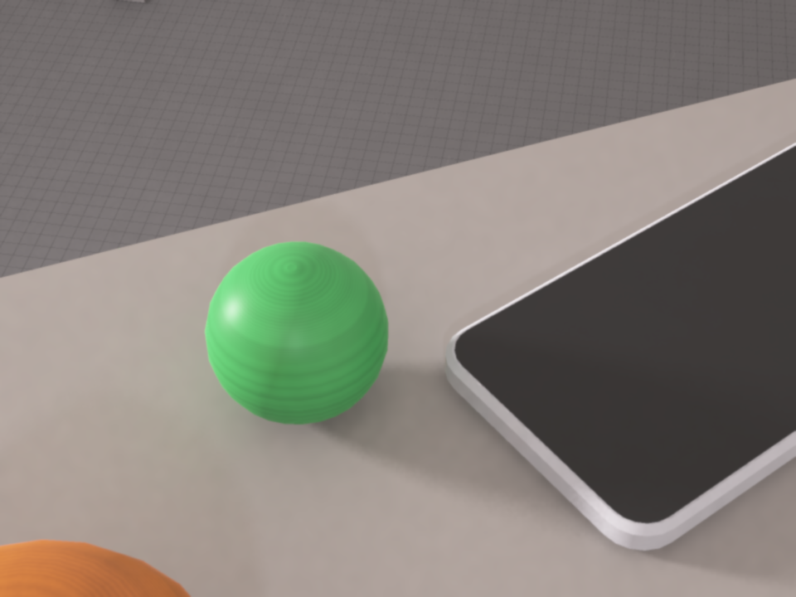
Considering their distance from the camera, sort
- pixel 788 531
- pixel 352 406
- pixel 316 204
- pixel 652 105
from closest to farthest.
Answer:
pixel 788 531 < pixel 352 406 < pixel 316 204 < pixel 652 105

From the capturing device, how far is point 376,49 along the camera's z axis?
219.8 cm

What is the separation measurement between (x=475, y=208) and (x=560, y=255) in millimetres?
27

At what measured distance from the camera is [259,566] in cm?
29.0

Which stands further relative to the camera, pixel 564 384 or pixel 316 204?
pixel 316 204

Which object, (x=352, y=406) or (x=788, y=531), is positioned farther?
(x=352, y=406)

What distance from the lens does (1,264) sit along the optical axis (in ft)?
6.114

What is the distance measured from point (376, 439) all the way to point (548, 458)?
3.9 cm

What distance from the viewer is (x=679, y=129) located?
38.9 centimetres

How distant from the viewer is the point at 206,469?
308mm

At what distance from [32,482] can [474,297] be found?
0.112 meters

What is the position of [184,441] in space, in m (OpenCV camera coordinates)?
(-0.047, 0.032, 0.313)

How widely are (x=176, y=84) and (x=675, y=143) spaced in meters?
1.821

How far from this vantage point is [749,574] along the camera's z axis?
11.34 inches

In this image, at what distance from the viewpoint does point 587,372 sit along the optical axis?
31.6cm

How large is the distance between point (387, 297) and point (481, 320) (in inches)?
1.11

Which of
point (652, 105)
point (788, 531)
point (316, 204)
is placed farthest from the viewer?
point (652, 105)

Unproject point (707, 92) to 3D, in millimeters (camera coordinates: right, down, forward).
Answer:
(463, -308, 2116)

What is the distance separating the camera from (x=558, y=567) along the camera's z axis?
0.950ft

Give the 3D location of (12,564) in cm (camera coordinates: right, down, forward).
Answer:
(-6.0, 4.2, 22.2)

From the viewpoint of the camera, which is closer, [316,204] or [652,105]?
[316,204]

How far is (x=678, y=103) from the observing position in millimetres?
2098
